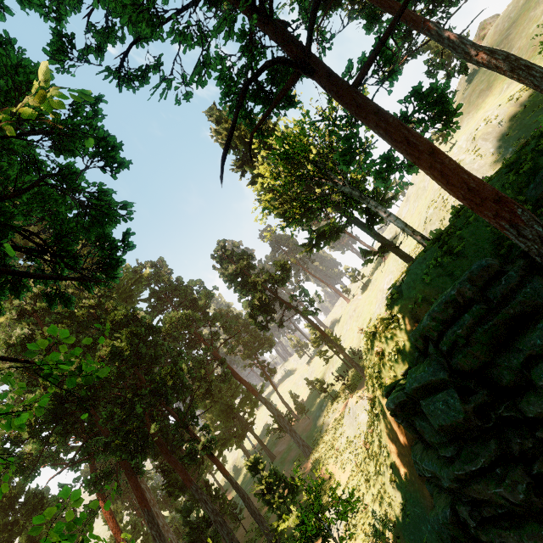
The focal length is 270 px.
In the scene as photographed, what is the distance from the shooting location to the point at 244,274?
110ft

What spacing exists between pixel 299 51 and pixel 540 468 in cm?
1244

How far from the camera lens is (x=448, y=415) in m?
7.79

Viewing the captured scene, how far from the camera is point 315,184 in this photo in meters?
26.9

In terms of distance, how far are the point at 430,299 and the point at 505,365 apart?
14.0 ft

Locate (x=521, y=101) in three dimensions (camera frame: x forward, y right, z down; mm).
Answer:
(25328, 23310, -15870)

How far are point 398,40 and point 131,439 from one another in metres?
40.1

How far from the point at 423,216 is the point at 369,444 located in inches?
1176

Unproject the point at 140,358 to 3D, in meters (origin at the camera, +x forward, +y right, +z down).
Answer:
(26.31, -12.70, 8.43)

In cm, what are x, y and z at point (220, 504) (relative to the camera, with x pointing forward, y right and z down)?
(2756, -521, 2364)

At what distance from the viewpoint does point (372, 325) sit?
45.1ft

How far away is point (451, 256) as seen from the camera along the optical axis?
10.6m

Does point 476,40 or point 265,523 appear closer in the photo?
point 265,523

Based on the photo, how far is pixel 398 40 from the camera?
23.8 metres

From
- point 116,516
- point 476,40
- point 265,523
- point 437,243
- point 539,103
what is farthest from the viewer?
point 476,40

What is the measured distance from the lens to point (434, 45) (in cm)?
4816

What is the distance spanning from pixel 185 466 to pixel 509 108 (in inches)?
1877

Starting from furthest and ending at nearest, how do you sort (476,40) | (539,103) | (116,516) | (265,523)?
(476,40), (116,516), (539,103), (265,523)

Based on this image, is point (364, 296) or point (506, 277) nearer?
point (506, 277)

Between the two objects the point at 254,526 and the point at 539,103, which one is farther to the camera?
the point at 254,526

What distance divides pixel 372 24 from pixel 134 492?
36670 mm

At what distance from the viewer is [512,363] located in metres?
6.96

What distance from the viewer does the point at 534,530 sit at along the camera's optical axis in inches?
243
